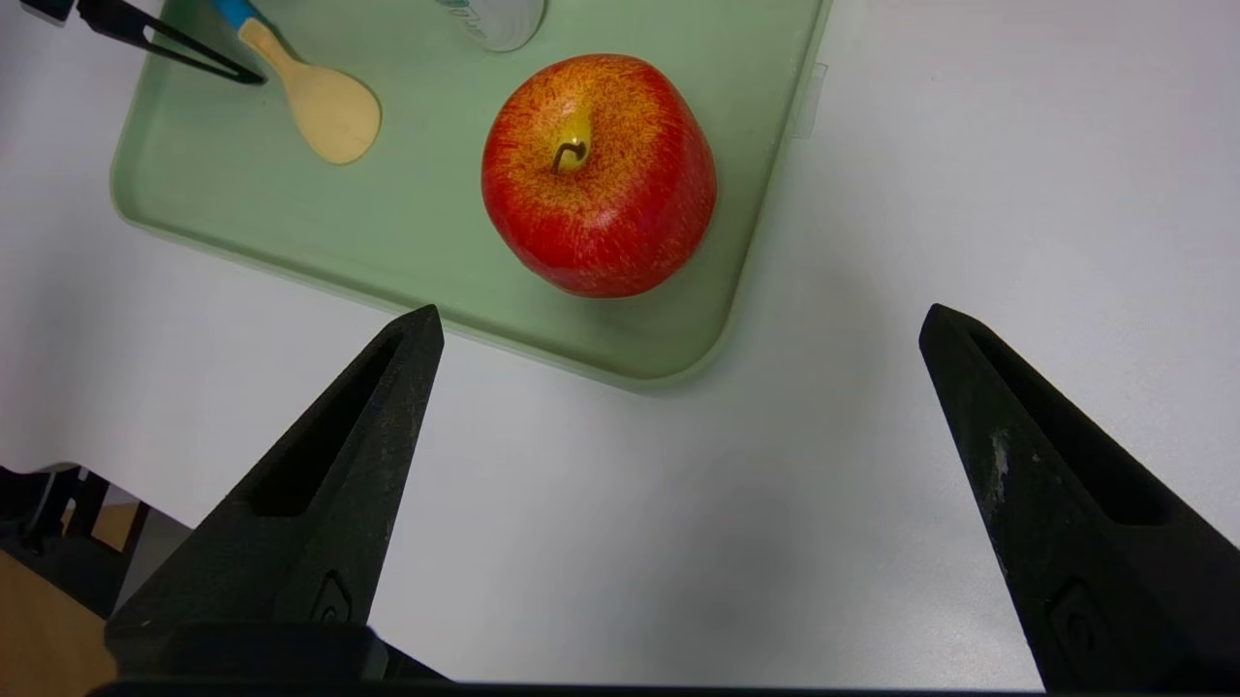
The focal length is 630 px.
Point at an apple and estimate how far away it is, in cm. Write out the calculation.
Pixel: (598, 174)
Edges: (527, 81), (672, 274)
Size in the image = sqrt((672 - 527)^2 + (274 - 81)^2) = 241 px
Physical size ≈ 7.9 cm
Distance = focal length * physical size / size in the image = 630 * 7.9 / 241 = 20.7 cm
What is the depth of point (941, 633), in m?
0.205
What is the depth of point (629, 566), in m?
0.244
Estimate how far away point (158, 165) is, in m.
0.367
